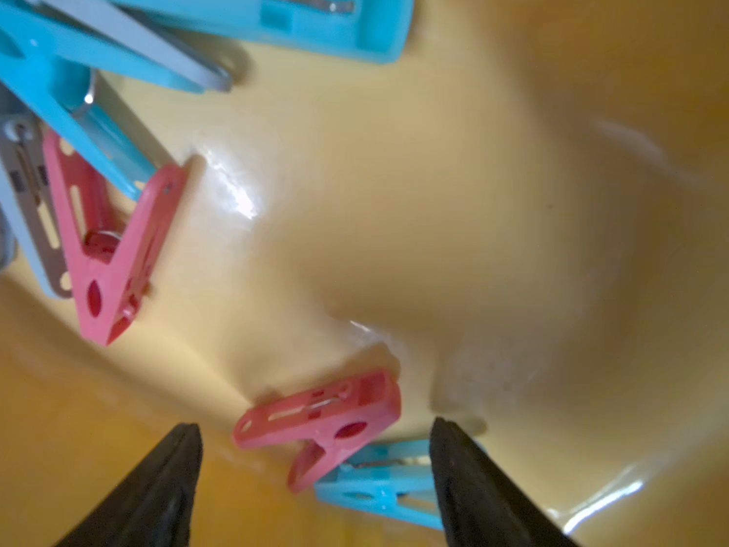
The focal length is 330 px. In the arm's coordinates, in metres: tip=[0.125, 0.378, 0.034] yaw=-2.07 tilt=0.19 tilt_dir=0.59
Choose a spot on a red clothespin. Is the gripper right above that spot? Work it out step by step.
Red clothespin: pixel (339, 415)
Spot straight below the gripper: (321, 430)
Gap right in the image: about 0.005 m
Gap up in the image: about 0.007 m
Image right, in the arm's axes = (cos(yaw), sin(yaw)) = (cos(-2.07), sin(-2.07)) = (-0.479, -0.878)
Image up, in the arm's axes = (-sin(yaw), cos(yaw)) = (0.878, -0.479)
Move = gap right * image right + gap up * image up = 0.005 * (-0.479, -0.878) + 0.007 * (0.878, -0.479) = (0.004, -0.008) m
Goal = tip + move = (0.125, 0.378) + (0.004, -0.008) = (0.129, 0.370) m
Length of the move = sqrt(0.004^2 + (-0.008)^2) = 0.009 m
Lined up (within 0.02 m)? 0.009 < 0.02, so yes
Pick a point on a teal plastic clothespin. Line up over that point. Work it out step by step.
Teal plastic clothespin: pixel (335, 8)
Spot straight below the gripper: (321, 430)
Gap right in the image: about 0.003 m
Gap up in the image: about 0.097 m
Image right, in the arm's axes = (cos(yaw), sin(yaw)) = (cos(-2.07), sin(-2.07)) = (-0.479, -0.878)
Image up, in the arm's axes = (-sin(yaw), cos(yaw)) = (0.878, -0.479)
Move = gap right * image right + gap up * image up = 0.003 * (-0.479, -0.878) + 0.097 * (0.878, -0.479) = (0.084, -0.049) m
Goal = tip + move = (0.125, 0.378) + (0.084, -0.049) = (0.209, 0.329) m
Length of the move = sqrt(0.084^2 + (-0.049)^2) = 0.097 m
Lined up already (within 0.02 m)? 0.097 >= 0.02, so no
